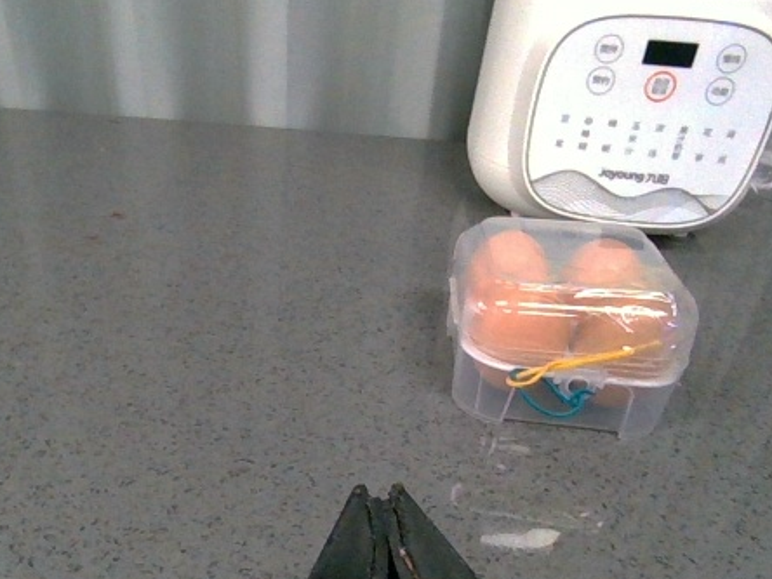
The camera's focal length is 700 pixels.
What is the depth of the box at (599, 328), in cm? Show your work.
Actual size: about 10.6 cm
Edge pixels: (447, 312), (694, 339)
Apparent size = sqrt((694 - 447)^2 + (339 - 312)^2) = 248 px
Distance = focal length * actual size / apparent size = 700 * 10.6 / 248 = 29.9 cm
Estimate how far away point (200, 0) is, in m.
0.699
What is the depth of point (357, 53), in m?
0.709
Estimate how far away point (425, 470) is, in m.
0.290
